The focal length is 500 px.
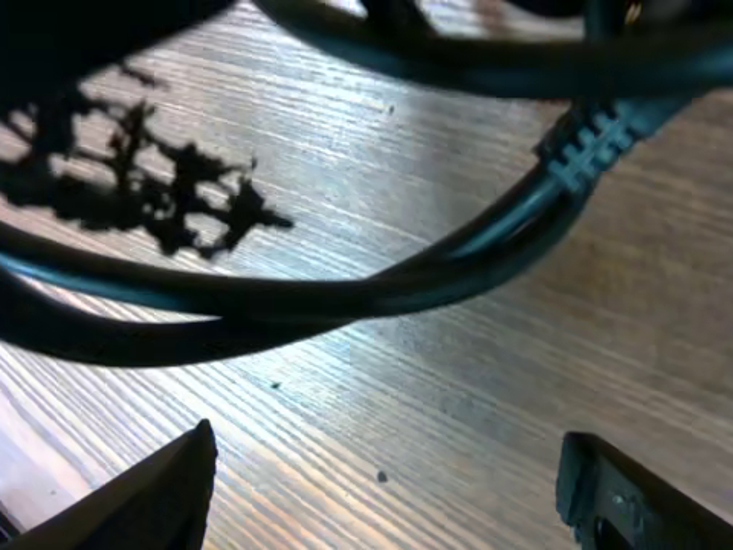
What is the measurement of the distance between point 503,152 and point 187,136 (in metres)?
0.109

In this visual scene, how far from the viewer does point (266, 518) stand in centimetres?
19.5

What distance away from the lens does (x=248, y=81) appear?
14.9 centimetres

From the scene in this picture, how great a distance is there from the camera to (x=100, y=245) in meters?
0.213

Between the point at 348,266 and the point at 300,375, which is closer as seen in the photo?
the point at 348,266

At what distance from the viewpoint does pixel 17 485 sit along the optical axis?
0.334m

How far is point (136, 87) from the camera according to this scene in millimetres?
177

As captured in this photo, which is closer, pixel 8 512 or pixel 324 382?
pixel 324 382

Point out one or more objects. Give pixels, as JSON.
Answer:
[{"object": "ribbed plug collar", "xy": [594, 139]}]

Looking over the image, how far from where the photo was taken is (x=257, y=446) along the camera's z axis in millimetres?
188

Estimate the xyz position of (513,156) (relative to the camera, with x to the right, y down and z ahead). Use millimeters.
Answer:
(34, -27, 112)

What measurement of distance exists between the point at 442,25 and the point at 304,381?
4.46 inches

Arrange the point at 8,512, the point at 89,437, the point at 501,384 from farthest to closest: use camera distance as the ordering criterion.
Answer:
the point at 8,512, the point at 89,437, the point at 501,384

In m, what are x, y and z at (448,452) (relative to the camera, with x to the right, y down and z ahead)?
(0.024, 0.051, 0.141)

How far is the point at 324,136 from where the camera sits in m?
0.139

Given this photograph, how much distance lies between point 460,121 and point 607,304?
5.4 cm

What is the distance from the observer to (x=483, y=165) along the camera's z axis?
11.6 centimetres

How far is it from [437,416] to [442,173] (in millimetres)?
68
